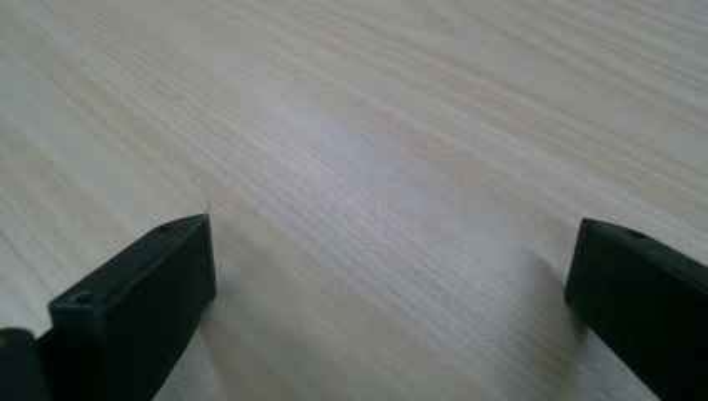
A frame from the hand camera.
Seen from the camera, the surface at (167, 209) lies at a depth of 4.3 inches.
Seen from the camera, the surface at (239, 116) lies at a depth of 4.9 inches.
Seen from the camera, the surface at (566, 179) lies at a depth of 4.5 inches.
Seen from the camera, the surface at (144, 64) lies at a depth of 5.3 inches.
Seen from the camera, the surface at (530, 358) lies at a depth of 3.5 inches.
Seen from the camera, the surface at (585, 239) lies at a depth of 3.1 inches.
